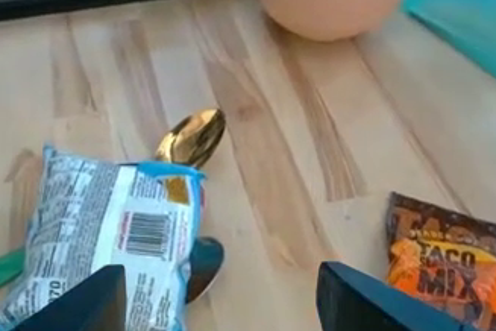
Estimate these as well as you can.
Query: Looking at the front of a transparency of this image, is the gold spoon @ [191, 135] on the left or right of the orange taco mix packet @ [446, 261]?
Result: Left
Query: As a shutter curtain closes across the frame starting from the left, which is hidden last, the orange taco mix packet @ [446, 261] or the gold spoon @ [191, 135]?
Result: The orange taco mix packet
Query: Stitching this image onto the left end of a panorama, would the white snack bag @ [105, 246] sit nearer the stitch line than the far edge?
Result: No
